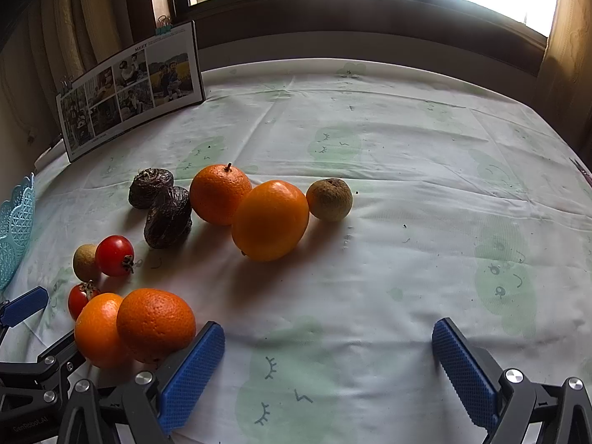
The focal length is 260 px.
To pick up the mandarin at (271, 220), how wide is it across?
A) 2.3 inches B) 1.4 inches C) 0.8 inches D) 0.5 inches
B) 1.4 inches
